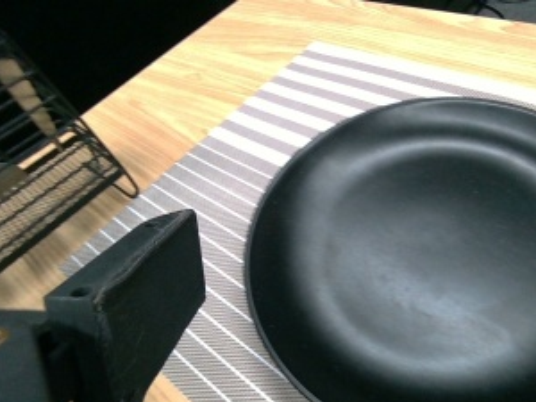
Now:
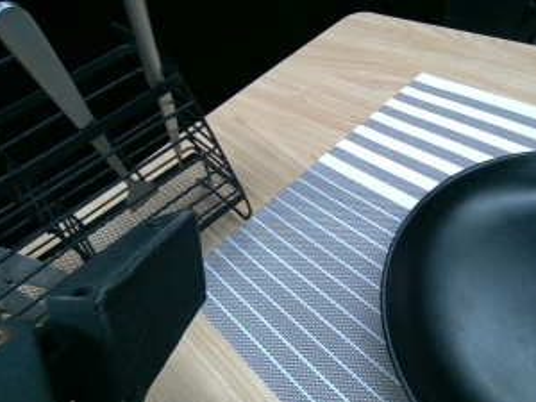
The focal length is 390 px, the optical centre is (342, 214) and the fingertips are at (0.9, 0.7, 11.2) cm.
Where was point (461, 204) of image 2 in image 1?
[333, 158]
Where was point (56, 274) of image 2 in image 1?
out of view
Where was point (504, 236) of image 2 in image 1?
[374, 185]
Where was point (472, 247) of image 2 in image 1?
[342, 197]
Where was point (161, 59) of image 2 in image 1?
out of view
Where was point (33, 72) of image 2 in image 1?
out of view
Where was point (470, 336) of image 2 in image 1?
[335, 281]
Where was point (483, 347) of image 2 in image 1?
[346, 290]
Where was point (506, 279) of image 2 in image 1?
[372, 224]
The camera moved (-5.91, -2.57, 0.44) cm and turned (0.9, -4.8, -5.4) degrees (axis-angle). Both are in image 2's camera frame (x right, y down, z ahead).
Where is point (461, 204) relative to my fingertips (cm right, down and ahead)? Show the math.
In image 1: (333, 158)
Lens distortion: small
With the camera's turn undone = (333, 158) rotated by (-0.9, 4.8, 5.4) degrees = (371, 165)
Disparity in x = 371 - 461 = -90 px
Pixels from centre = 371 - 342 = 29 px
Depth = (focal length · move right - pixels from centre · move ahead) / disparity = (390 · (-5.91) - 29 · 0.44) / (-90) = (-2304.9 - 12.76) / (-90) = -2317.66 / (-90) = 25.8 cm
Right of the camera = (x - centre x) · depth / focal length = (461 - 342) · 25.8 / 390 = 7.9 cm
Down from the camera = (y - centre y) · depth / focal length = (204 - 214) · 25.8 / 390 = -0.7 cm
From the fingertips = (right, down, depth) - fingertips = (7.9, -0.7, 25.8) - (0.9, 0.7, 11.2) = (7.0, -1.4, 14.6) cm
Would the fingertips close on that exact spot? no
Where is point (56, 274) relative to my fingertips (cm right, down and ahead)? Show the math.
In image 1: out of view, so can't triangulate
Depth by eye ≈ 25.7 cm
Right of the camera ≈ -19.1 cm
Down from the camera ≈ 4.0 cm
From the fingertips = (right, down, depth) - fingertips = (-19.1, 4.0, 25.7) - (0.9, 0.7, 11.2) = (-20.0, 3.3, 14.5) cm
Would the fingertips close on that exact spot? no
